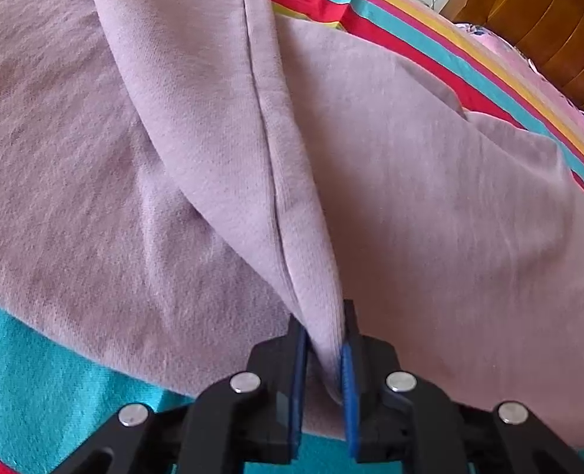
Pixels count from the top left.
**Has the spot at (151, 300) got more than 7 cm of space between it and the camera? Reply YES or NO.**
YES

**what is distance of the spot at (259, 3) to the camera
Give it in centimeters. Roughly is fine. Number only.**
18

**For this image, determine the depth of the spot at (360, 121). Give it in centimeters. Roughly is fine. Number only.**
17

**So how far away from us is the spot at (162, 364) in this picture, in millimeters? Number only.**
95

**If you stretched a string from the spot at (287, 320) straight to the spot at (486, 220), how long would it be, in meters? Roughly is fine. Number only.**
0.13

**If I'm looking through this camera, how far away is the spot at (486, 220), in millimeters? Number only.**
174

